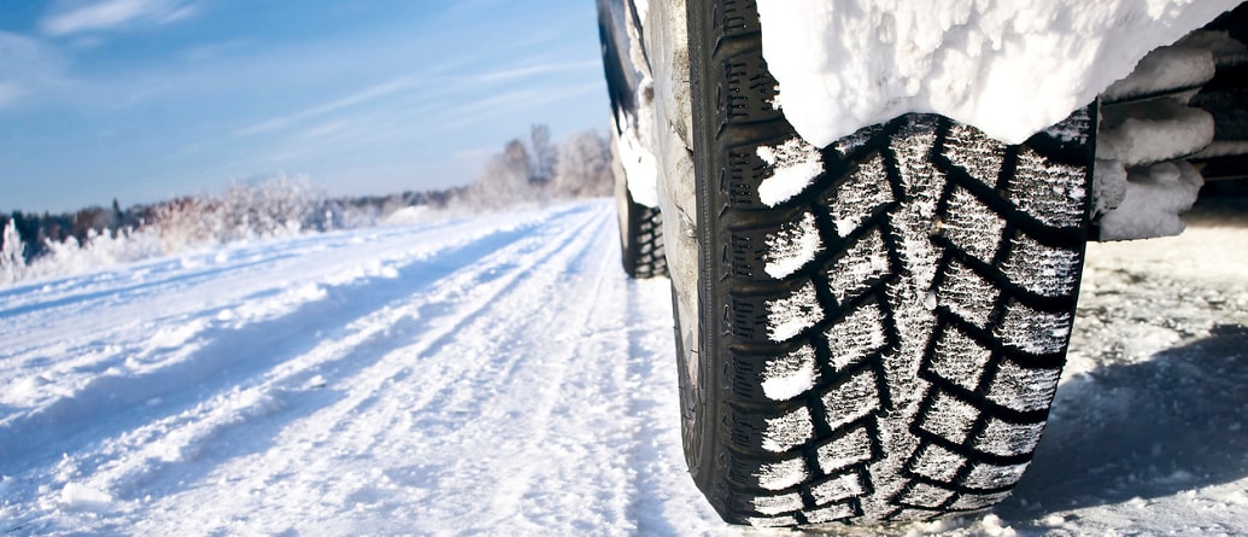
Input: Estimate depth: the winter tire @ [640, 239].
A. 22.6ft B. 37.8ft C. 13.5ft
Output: C.
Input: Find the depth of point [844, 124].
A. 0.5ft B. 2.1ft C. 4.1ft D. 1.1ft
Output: C.
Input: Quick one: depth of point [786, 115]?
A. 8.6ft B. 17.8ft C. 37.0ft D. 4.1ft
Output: D.
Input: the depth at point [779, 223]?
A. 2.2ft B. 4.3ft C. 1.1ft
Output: B.
